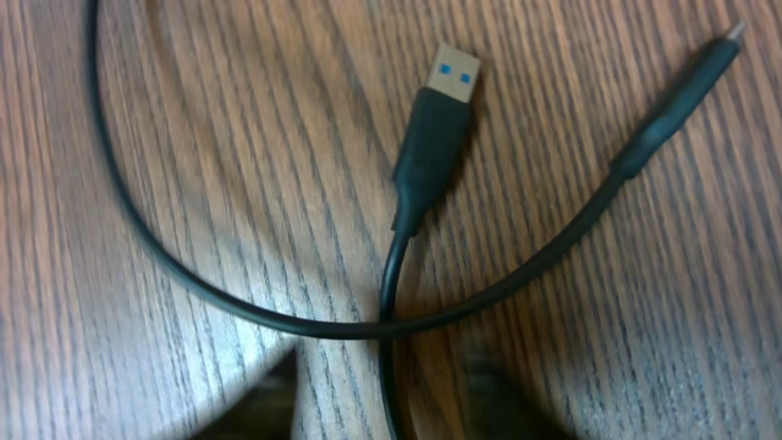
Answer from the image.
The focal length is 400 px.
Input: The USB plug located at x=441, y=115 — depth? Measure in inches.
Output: 4.0 inches
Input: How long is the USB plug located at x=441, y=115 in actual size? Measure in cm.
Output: 5.1 centimetres
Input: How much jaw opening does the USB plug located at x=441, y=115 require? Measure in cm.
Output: 1.5 centimetres
